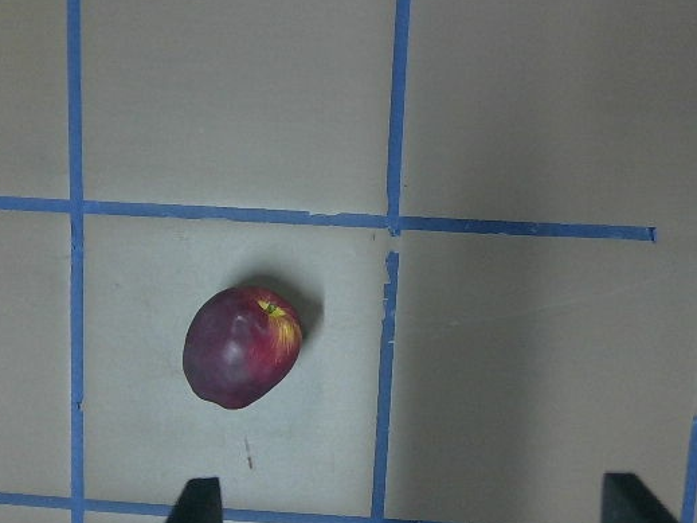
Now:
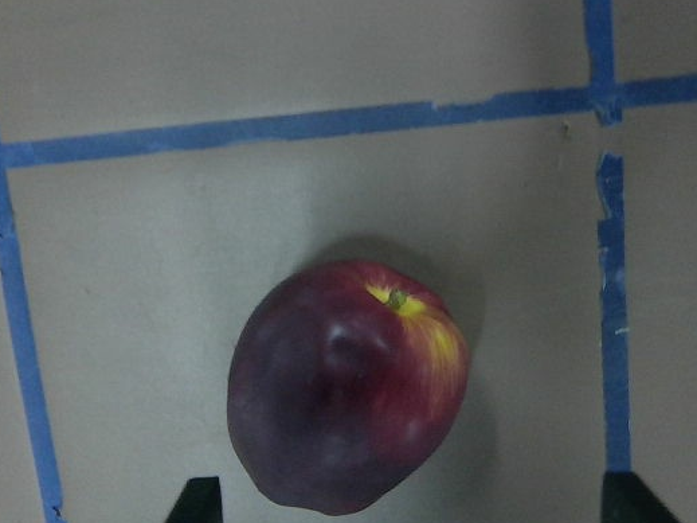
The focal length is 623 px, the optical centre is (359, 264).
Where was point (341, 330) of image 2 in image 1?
[241, 318]
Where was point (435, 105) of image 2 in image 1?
[310, 213]
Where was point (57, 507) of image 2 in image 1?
[78, 403]
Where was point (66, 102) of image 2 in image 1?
[121, 185]
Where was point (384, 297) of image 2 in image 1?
[265, 306]
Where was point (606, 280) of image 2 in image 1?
[385, 314]
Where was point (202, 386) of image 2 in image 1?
[170, 343]
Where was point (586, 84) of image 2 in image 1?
[384, 214]
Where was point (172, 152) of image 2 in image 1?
[173, 218]
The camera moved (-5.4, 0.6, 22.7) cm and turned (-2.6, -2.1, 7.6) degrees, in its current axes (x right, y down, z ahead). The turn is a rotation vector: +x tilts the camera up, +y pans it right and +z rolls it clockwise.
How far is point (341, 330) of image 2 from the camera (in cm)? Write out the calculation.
Same point in image 1: (241, 318)
Lens distortion: small
With the camera's turn undone = (241, 318) rotated by (2.6, 2.1, -7.6) degrees = (271, 303)
Disparity in x = 271 − 341 = -70 px
Pixels from centre = 271 − 359 = -88 px
Depth = (focal length × move right − pixels from centre × move ahead) ÷ disparity = (623 × (-5.4) − (-88) × 22.7) ÷ (-70) = (-3364.2 − (-1997.6)) ÷ (-70) = -1366.6 ÷ (-70) = 19.5 cm
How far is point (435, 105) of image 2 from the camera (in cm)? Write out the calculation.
Same point in image 1: (310, 213)
Lens distortion: small
With the camera's turn undone = (310, 213) rotated by (2.6, 2.1, -7.6) degrees = (324, 190)
Disparity in x = 324 − 435 = -111 px
Pixels from centre = 324 − 359 = -35 px
Depth = (focal length × move right − pixels from centre × move ahead) ÷ disparity = (623 × (-5.4) − (-35) × 22.7) ÷ (-111) = (-3364.2 − (-794.5)) ÷ (-111) = -2569.7 ÷ (-111) = 23.2 cm
